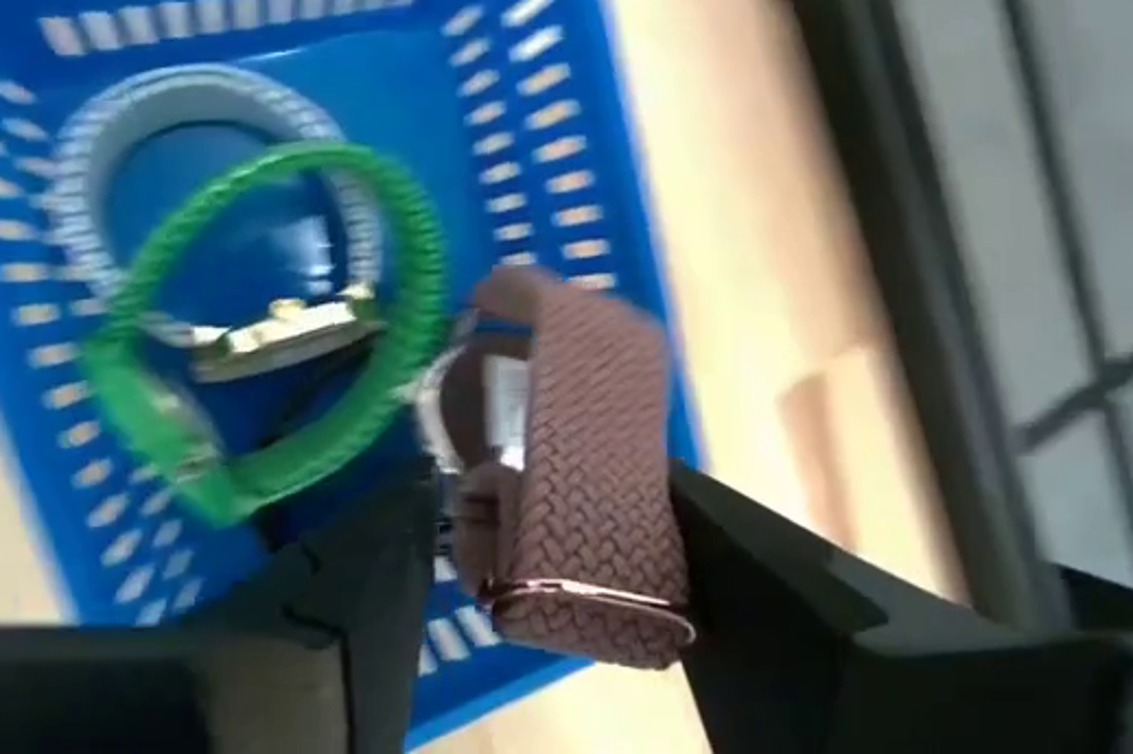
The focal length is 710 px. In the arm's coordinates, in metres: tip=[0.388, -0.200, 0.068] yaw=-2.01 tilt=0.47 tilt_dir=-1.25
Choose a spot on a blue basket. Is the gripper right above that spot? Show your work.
Blue basket: pixel (447, 55)
Where the gripper would land: (544, 487)
Offset right in the image ≈ 0.005 m, ignoring height (the point only appears left of the landing spot because of the viewpoint)
Offset up in the image ≈ 0.090 m
Image right, in the arm's axes = (cos(yaw), sin(yaw)) = (cos(-2.01), sin(-2.01)) = (-0.425, -0.905)
Image up, in the arm's axes = (-sin(yaw), cos(yaw)) = (0.905, -0.425)
Move = offset right · image right + offset up · image up = 0.005 · (-0.425, -0.905) + 0.090 · (0.905, -0.425) = (0.079, -0.043) m
Goal = tip + move = (0.388, -0.200) + (0.079, -0.043) = (0.467, -0.243) m
Distance to move = √(0.079² + (-0.043)²) = 0.090 m
Lined up (within 0.02 m)? 0.090 ≥ 0.02, so no
